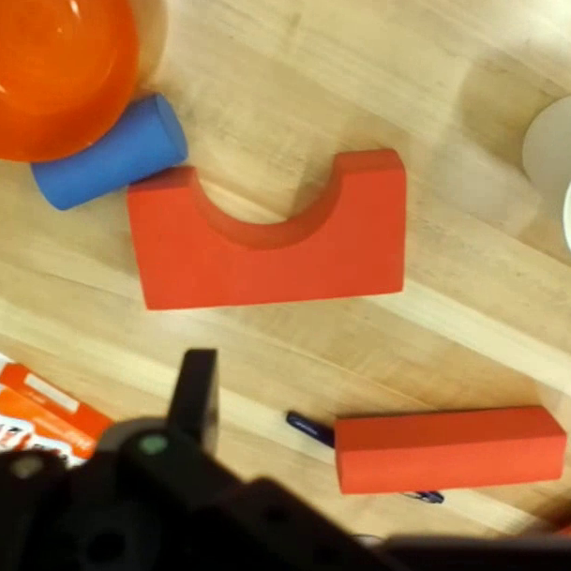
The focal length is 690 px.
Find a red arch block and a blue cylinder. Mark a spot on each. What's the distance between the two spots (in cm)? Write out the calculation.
Red arch block: at (217, 261), depth ≈ 38.5 cm
Blue cylinder: at (138, 150), depth ≈ 35.2 cm
Offset in the image plane ≈ 6.6 cm
Depth offset = 38.5 − 35.2 = 3.3 cm
Straight-line distance = √(offset in the image plane² + depth offset²) = √(6.6² + 3.3²) = 7.4 cm
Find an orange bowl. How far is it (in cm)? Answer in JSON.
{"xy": [8, 36], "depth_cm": 35.5}
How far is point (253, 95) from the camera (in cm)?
37.6
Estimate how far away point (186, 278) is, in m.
0.390
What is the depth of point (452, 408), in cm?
48.2
